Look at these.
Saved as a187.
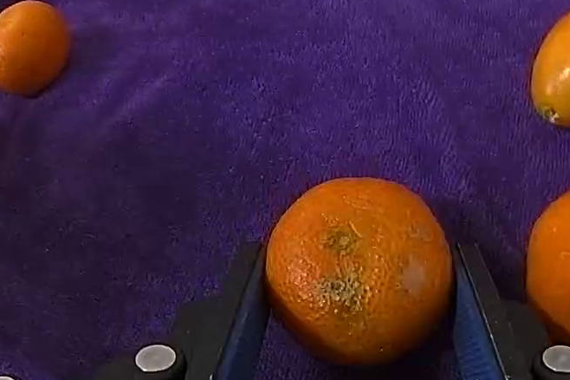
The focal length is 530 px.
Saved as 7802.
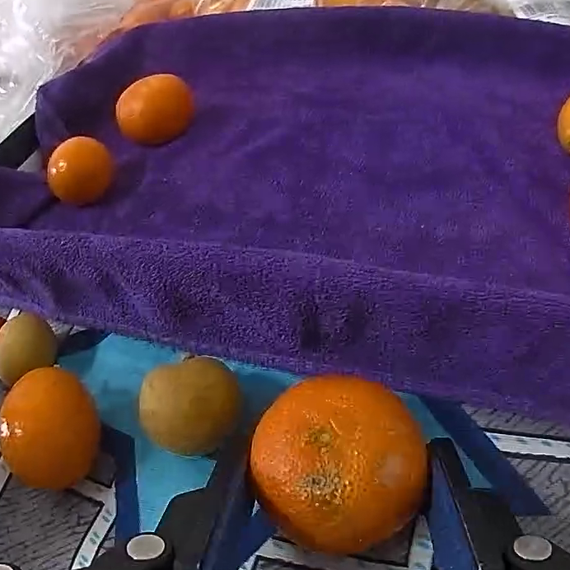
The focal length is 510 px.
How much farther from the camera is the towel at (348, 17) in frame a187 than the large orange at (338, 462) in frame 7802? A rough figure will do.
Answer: 0.09 metres
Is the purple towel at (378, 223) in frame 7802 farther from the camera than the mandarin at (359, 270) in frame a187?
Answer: yes
